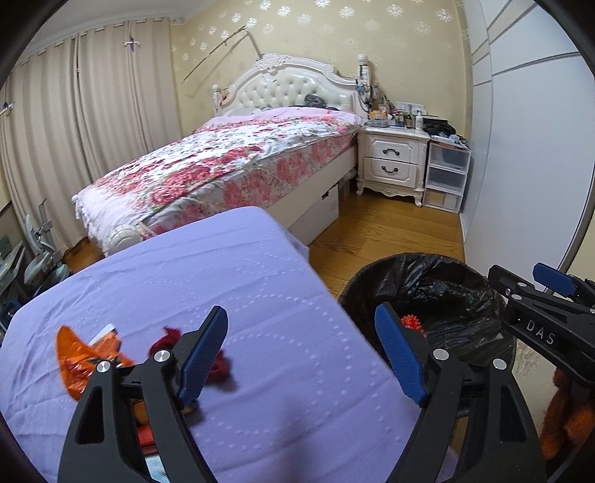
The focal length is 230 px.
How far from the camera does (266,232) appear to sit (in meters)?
0.311

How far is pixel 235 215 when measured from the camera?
0.368 m

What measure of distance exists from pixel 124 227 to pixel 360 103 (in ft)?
6.384

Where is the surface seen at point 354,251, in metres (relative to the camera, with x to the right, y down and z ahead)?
(0.294, 0.012, 1.240)

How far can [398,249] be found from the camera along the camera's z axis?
1.221 metres

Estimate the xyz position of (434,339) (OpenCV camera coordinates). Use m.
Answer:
(0.219, 0.148, 0.306)

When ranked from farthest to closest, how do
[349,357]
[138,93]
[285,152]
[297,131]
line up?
1. [138,93]
2. [297,131]
3. [285,152]
4. [349,357]

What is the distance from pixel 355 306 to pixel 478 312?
0.208 m

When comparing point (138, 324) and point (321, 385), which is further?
point (138, 324)

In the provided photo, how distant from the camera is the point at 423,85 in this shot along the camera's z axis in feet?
4.335

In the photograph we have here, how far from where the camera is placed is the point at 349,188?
1.734 meters

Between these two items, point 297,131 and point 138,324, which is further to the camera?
point 297,131

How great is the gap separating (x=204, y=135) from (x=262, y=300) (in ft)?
6.342

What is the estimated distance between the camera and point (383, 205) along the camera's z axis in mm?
1617

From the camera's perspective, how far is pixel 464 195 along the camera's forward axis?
1.389m

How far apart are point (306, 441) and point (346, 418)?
0.103ft

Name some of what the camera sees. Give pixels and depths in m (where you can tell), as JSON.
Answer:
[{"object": "floral cover", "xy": [223, 159], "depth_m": 0.706}, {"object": "purple cloth", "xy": [231, 282], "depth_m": 0.239}, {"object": "white nightstand", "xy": [392, 159], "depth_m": 1.471}, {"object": "bin", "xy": [446, 275], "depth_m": 0.329}, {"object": "orange wrapper", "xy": [86, 357]}, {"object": "dark red scrap", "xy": [167, 340], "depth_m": 0.154}]

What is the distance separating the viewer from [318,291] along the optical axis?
217 mm
